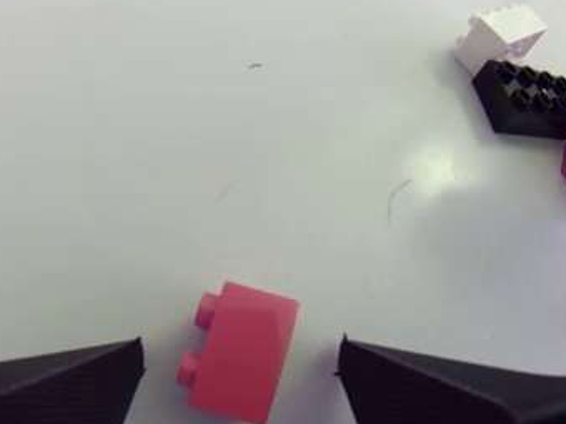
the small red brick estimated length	3.1 cm
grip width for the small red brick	2.0 cm
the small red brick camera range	8.6 cm
